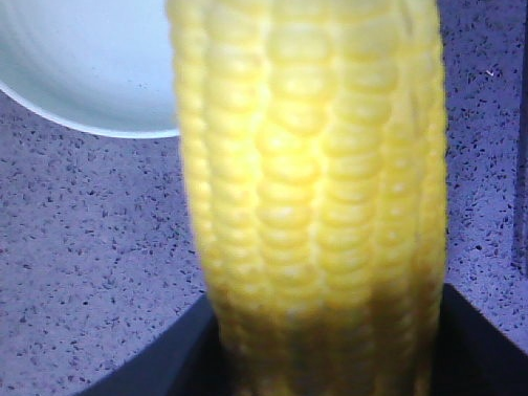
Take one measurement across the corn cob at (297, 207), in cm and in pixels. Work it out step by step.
True size ≈ 4.2 cm
Endpoints: (191, 213), (445, 199)
Size in the image = √((445 − 191)² + (213 − 199)²) = 254 px
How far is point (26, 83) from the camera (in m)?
0.235
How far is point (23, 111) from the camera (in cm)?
25.6
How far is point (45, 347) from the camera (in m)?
0.245
